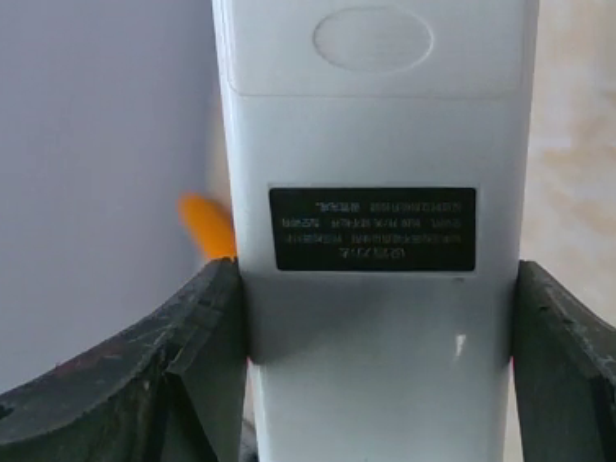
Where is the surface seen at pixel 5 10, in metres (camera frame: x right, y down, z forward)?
(-0.266, -0.197, 0.650)

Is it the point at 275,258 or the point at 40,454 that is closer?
the point at 40,454

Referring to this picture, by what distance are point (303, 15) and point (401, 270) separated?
0.049 metres

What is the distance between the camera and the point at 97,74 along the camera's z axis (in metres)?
0.700

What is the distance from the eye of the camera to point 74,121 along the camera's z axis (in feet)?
2.298

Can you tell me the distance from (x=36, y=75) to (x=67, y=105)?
3.8cm

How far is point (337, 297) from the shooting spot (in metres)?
0.135

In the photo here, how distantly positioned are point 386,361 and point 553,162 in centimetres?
23.8

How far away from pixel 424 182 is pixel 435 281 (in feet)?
0.066

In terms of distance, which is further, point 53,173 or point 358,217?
point 53,173

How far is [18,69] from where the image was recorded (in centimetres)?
66.6

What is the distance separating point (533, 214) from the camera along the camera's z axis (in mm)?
356

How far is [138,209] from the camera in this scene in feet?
2.459

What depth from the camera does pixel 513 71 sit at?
0.364ft

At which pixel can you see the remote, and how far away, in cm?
(374,26), 11.2 cm

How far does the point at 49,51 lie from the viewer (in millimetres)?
676

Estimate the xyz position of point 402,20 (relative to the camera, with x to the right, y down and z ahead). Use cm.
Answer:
(1.5, -3.4, 11.1)

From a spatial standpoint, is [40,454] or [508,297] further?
[508,297]
